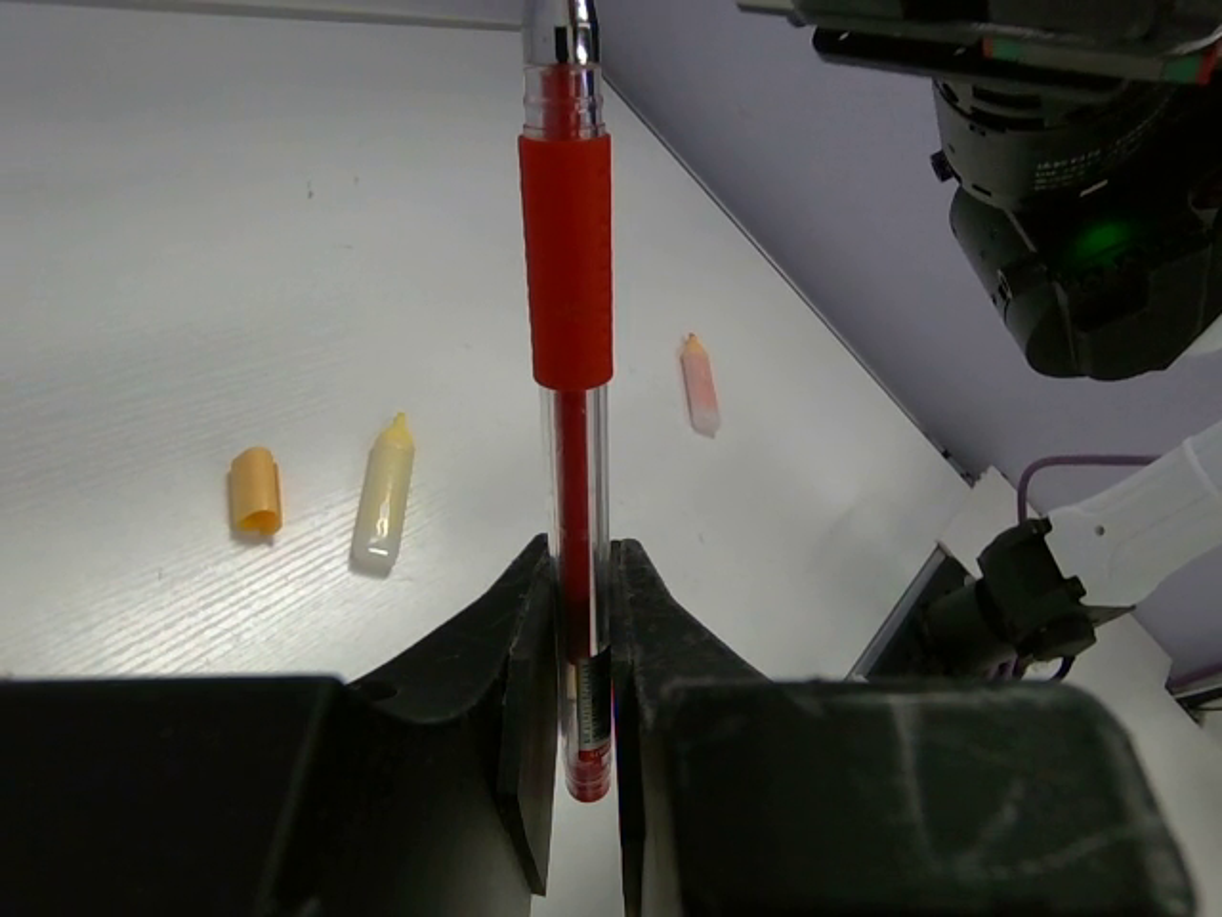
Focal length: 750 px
1. Does a 1 cm opening suffice to grasp the orange cap at (252, 472) across its width?
No.
2. I need to know which of the red pen and the orange cap at (252, 472) is farther from the camera. Reply in plain English.
Farther: the orange cap
3. Need to know how long the orange cap at (252, 472) is before moving on. Reply in plain English.
around 4.3 cm
